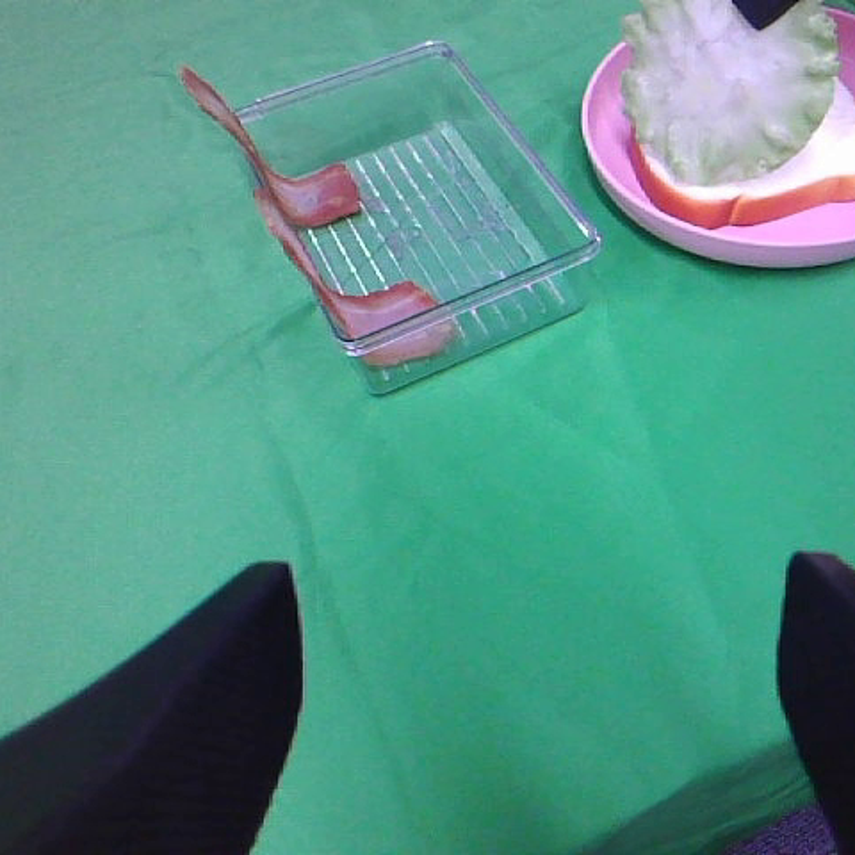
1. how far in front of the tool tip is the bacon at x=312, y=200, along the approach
~408 mm.
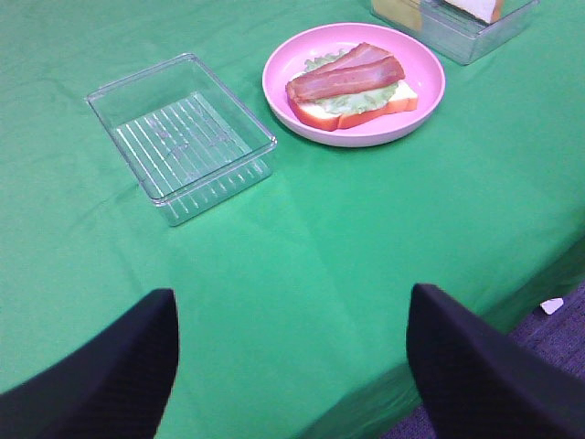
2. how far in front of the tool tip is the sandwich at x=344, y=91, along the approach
~419 mm.
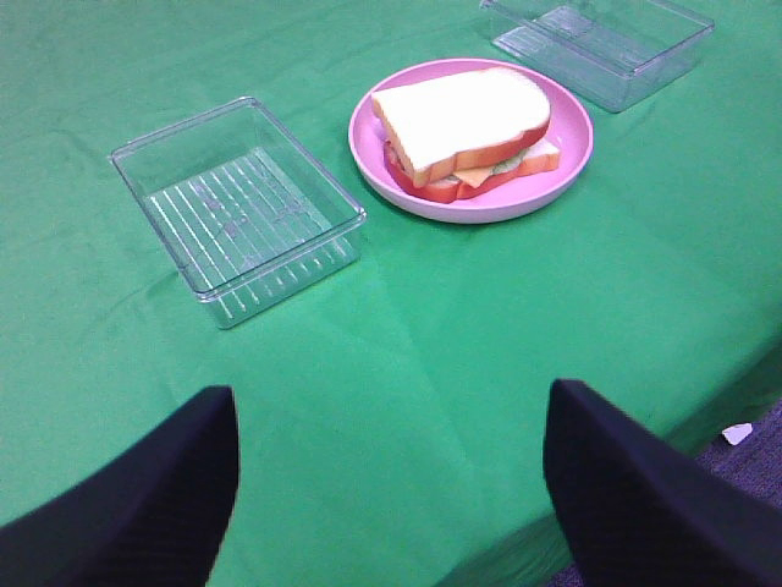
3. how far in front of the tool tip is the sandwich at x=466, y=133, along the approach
~391 mm.
